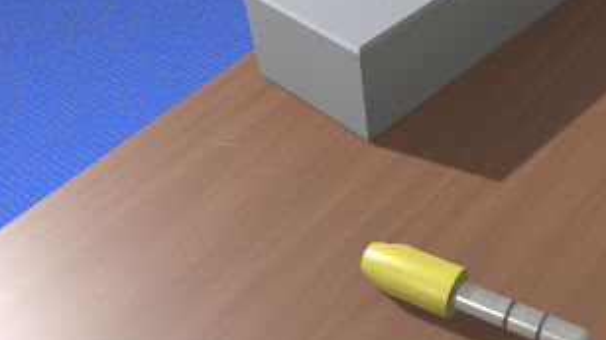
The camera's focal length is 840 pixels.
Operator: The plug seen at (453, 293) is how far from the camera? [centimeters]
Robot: 18.4 cm
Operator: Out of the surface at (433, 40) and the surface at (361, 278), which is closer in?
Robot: the surface at (361, 278)
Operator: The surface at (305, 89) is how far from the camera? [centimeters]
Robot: 24.5 cm
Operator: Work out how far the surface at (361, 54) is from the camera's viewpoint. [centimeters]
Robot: 21.4 cm
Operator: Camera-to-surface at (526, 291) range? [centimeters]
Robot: 19.1 cm
